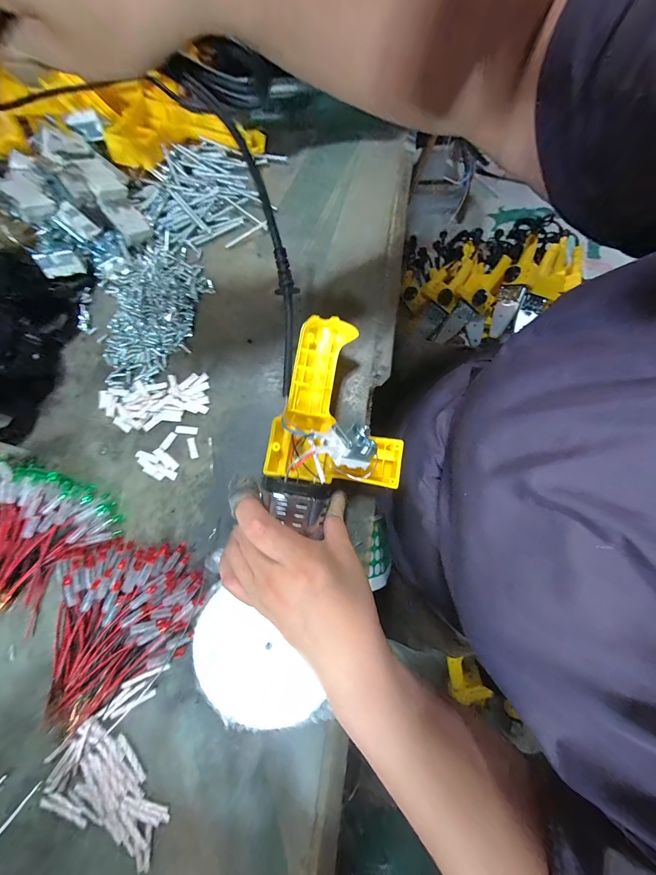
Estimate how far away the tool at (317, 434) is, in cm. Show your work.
Opposite edges: (355, 327), (311, 538)
Real size parallel to the image plane ≈ 18.6 cm
Size in the image = √((355 - 311)² + (538 - 327)²) = 216 px
Focal length ≈ 290 px
Distance = focal length × real size / size in the image = 290 × 18.6 / 216 = 25.0 cm
